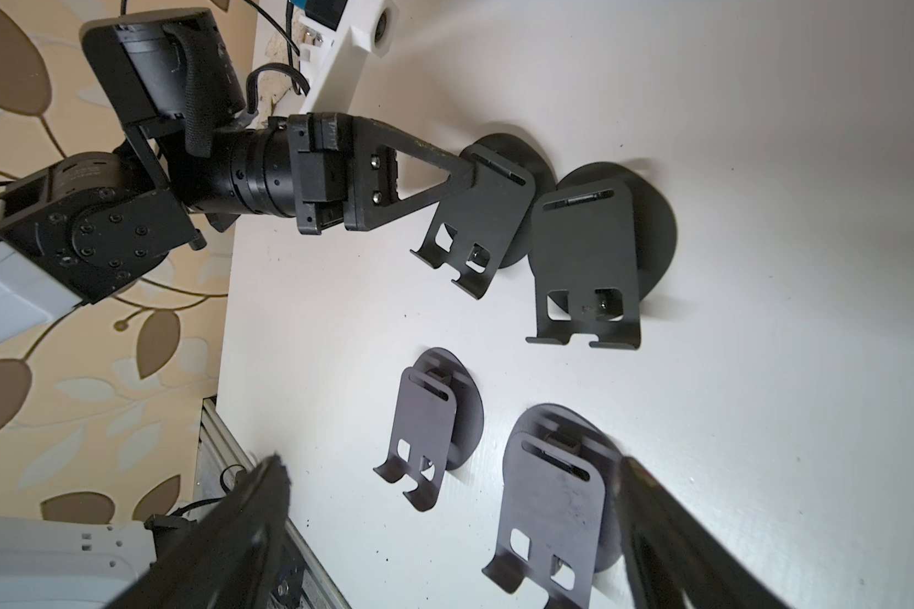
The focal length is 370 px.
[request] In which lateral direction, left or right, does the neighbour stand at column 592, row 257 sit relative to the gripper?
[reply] Right.
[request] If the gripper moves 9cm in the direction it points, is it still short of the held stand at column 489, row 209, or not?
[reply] Yes.
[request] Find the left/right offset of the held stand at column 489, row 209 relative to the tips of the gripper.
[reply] 2.6cm to the right.
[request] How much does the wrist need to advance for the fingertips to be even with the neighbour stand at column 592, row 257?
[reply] 12.4cm.
